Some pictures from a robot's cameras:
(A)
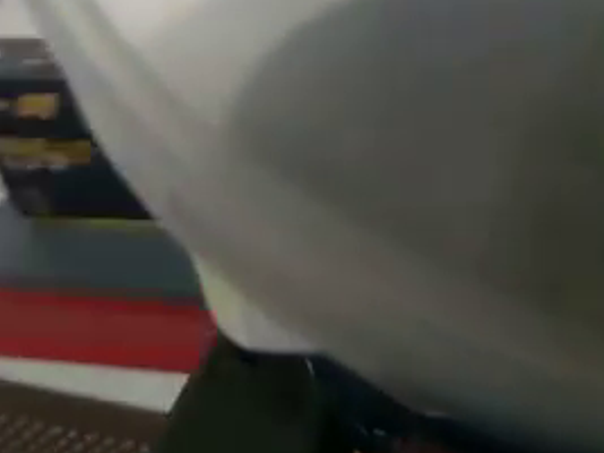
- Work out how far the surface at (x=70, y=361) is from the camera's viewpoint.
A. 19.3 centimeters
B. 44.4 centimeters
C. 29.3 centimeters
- B.
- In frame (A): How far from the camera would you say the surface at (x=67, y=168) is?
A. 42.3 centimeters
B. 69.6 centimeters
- A.
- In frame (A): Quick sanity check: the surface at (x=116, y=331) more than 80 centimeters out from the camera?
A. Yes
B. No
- B.
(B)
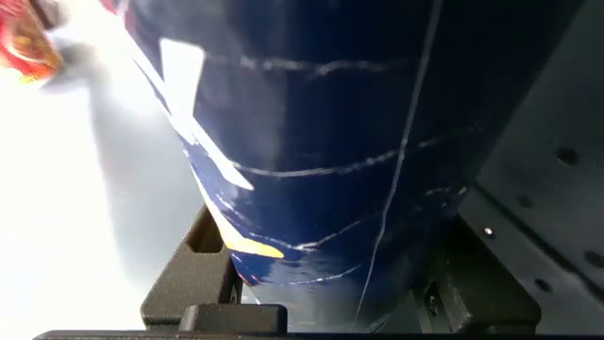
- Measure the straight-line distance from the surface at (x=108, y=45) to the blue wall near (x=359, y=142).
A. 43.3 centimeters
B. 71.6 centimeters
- A.
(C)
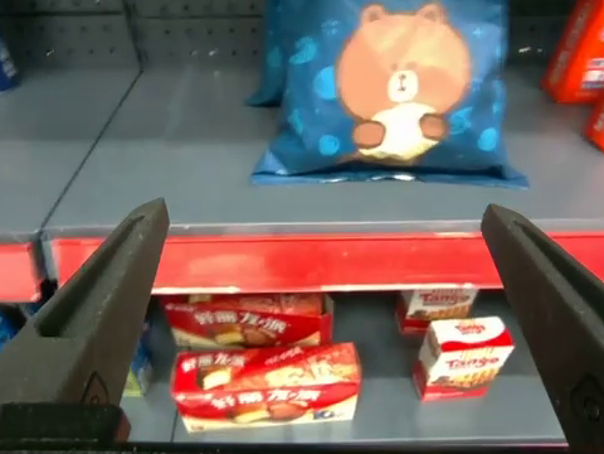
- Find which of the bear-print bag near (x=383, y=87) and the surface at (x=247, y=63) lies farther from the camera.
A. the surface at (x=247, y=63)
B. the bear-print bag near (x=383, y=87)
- A.
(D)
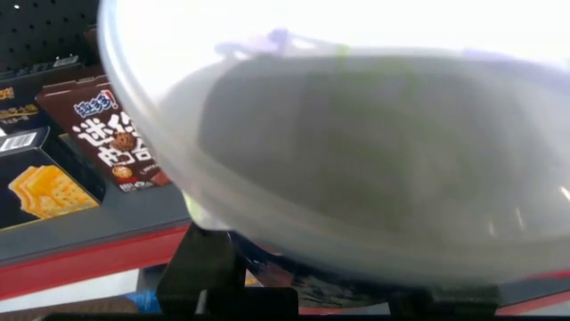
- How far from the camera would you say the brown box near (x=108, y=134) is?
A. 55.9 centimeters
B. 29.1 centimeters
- B.
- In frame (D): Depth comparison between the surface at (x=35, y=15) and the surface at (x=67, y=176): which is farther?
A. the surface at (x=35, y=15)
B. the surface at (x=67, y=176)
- A.
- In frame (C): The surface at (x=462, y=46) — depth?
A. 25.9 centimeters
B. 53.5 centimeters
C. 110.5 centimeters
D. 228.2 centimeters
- A.
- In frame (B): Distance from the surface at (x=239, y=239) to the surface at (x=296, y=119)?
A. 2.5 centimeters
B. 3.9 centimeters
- B.
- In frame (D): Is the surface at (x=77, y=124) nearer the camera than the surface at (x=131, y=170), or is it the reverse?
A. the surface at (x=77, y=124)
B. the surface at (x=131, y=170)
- A.
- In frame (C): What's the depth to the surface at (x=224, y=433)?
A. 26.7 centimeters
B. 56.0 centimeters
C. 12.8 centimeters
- B.
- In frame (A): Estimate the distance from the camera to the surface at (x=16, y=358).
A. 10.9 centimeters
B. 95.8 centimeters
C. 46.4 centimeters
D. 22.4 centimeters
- C.
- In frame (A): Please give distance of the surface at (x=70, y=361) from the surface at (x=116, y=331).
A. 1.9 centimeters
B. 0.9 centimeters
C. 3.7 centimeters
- C.
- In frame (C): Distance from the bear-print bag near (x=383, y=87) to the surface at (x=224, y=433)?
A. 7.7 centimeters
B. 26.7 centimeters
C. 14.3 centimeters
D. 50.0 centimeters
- D.
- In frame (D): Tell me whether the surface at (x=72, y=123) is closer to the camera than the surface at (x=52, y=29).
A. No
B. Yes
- B.
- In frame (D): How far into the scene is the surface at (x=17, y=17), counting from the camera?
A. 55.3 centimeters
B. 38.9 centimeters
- B.
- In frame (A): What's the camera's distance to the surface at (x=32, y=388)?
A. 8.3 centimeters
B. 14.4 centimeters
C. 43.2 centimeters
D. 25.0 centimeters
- C.
